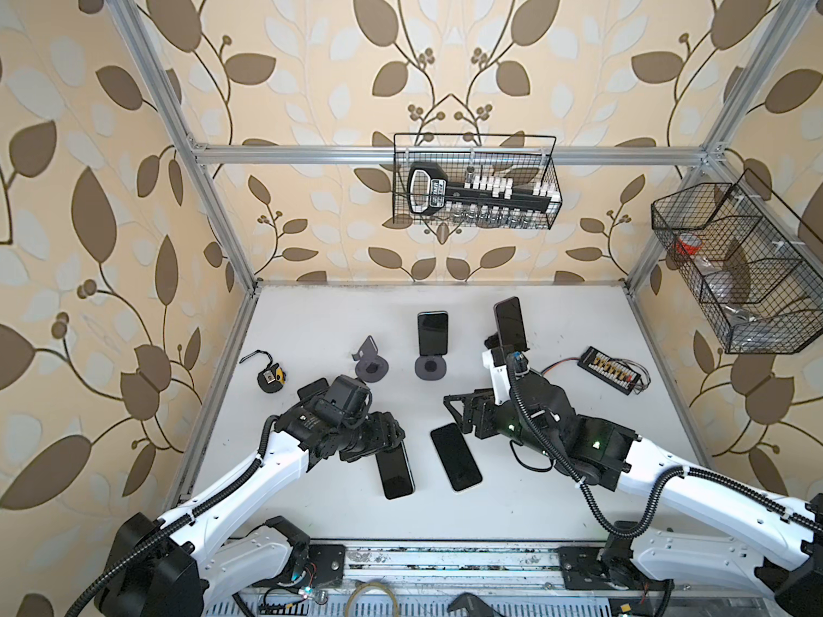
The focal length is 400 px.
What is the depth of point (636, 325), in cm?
113.0
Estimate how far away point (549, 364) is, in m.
1.04
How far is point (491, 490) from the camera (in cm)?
84.6
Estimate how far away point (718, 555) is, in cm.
52.4
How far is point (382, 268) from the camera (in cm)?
122.8
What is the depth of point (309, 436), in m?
0.57
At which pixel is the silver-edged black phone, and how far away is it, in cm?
(463, 472), 85.6 cm
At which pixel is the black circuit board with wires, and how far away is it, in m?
(607, 368), 1.017 m
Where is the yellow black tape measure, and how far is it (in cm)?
(275, 377), 98.9 cm
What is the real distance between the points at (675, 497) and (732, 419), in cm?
56.5
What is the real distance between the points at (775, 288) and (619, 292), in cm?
49.0
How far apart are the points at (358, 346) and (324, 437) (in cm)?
43.9
